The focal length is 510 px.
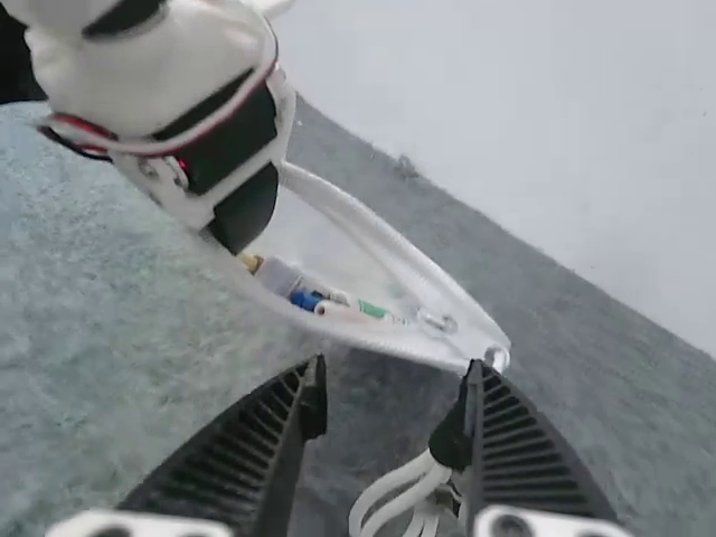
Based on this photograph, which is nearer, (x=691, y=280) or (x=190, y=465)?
(x=190, y=465)

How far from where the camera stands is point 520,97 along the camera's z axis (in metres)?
0.413

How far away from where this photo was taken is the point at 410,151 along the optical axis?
505 millimetres

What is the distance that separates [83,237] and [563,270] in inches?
14.55

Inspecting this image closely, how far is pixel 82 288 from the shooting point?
1.067ft

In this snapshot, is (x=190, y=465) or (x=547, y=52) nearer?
(x=190, y=465)

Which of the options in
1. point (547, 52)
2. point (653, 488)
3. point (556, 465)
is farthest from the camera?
point (547, 52)

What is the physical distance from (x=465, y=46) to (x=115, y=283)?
334 mm

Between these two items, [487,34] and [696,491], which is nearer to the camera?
[696,491]

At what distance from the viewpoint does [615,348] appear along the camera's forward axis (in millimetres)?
362

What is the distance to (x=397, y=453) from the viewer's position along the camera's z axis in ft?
0.909

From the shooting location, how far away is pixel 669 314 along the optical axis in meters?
0.380

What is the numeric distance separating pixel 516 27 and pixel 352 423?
12.63 inches

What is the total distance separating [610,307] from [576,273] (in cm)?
3.9

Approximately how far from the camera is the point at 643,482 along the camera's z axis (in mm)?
286

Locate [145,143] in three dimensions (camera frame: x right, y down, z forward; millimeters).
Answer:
(-60, -35, 149)

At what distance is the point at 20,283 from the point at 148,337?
9.0 cm

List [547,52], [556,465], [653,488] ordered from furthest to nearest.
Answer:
[547,52], [653,488], [556,465]

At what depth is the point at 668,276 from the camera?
0.373m

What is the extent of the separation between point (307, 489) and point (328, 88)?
0.438 m

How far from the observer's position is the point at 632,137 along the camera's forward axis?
36.2 cm

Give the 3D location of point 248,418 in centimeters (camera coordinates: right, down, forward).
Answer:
(-2.0, 3.0, 10.0)

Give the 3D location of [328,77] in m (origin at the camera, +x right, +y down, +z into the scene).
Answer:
(-0.026, -0.207, 0.561)
